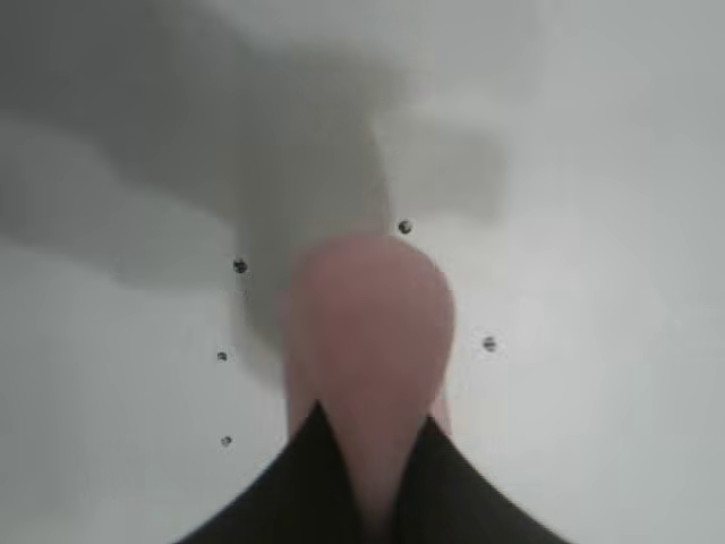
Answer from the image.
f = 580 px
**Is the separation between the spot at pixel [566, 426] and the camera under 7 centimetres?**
No

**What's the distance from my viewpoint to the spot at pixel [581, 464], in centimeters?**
18.2 centimetres

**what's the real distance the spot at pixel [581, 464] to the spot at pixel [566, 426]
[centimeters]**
1.5 centimetres

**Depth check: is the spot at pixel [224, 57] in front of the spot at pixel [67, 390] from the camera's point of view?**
Yes

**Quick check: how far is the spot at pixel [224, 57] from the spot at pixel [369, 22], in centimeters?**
3.6 centimetres

